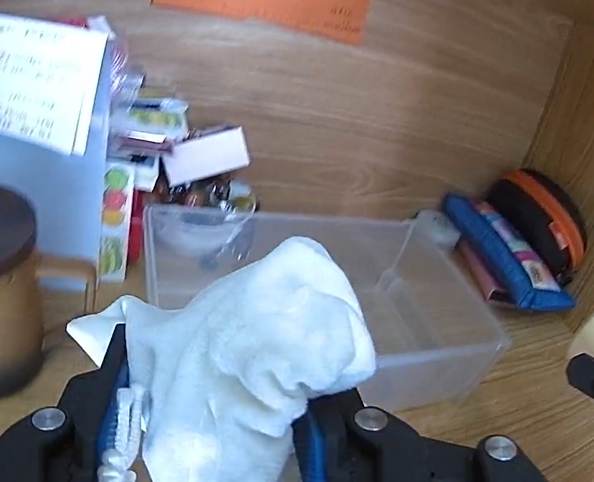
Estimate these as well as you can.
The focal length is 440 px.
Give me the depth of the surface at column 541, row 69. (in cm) 50.1
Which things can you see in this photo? I can see a white cloth, a black gripper, a clear bin, a brown mug-like container, papers with writing, a blue pouch, a black and orange case, and a pile of small items.
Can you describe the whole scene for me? A black gripper is holding up a soft white cloth over a wooden surface with a wooden panel behind it. A clear open container sits behind the cloth, with a pile of small mixed items to the left and a couple of pouches to the right. A brown mug-like container stands at the left edge, and papers with writing are visible above.
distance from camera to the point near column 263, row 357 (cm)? 8.1
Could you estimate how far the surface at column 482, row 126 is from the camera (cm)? 52.6
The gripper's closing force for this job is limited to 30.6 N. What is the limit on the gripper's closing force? The closing force is limited to 30.6 N.
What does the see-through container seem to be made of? It seems to be made of clear plastic.
